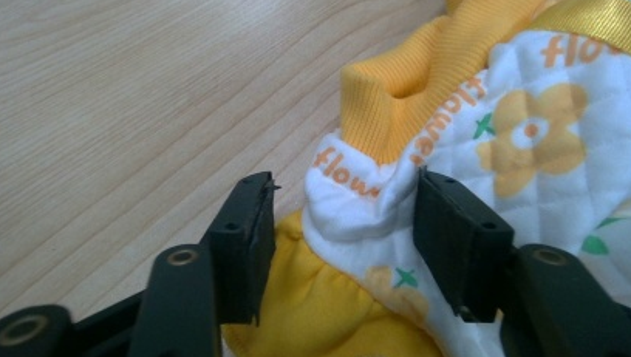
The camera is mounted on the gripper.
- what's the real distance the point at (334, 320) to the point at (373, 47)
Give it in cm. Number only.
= 11.8
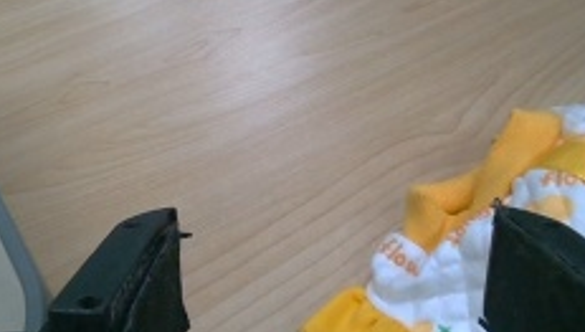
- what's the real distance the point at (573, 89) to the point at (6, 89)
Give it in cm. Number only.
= 35.0
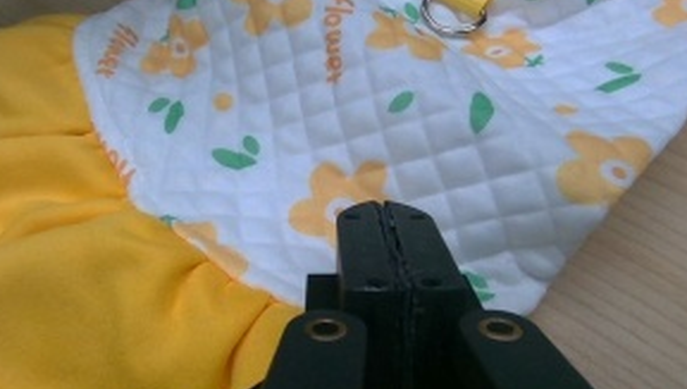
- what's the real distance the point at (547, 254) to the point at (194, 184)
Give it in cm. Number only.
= 10.1
